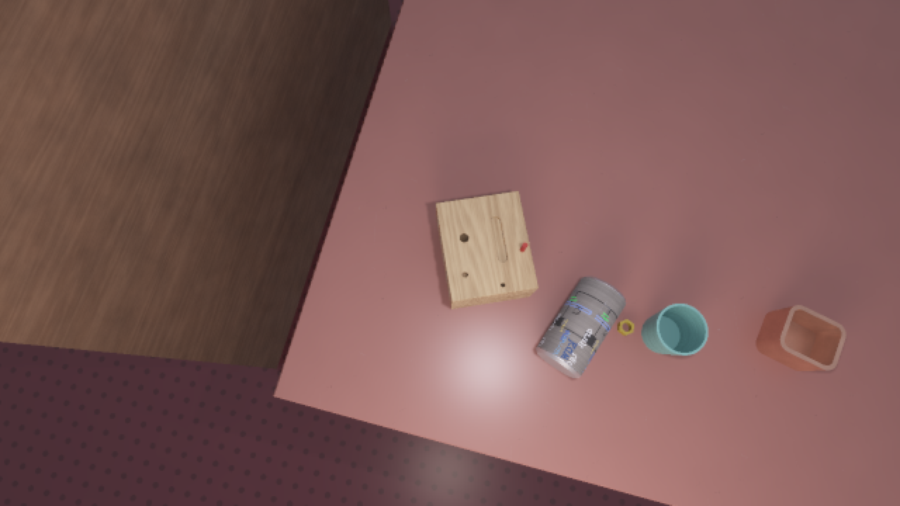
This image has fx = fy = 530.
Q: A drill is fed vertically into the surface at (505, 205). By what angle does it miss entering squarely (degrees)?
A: 0
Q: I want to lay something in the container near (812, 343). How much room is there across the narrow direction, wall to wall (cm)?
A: 5.4
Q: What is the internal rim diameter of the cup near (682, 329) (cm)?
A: 5.8
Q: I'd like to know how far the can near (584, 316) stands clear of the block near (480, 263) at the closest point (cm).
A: 4.2
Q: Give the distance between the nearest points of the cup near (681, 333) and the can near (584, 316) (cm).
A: 3.8
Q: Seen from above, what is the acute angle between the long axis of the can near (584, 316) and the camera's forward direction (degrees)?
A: 32
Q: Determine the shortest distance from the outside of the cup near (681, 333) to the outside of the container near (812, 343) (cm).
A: 9.9
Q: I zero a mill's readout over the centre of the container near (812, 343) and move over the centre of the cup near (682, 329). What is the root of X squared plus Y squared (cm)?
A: 17.3
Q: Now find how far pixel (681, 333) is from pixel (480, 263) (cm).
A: 29.5
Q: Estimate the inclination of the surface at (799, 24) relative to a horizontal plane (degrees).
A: 0
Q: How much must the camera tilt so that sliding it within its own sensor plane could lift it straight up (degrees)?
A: 76
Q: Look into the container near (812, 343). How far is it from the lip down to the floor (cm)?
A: 4.9
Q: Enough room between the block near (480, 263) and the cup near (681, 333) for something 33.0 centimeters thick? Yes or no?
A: No.
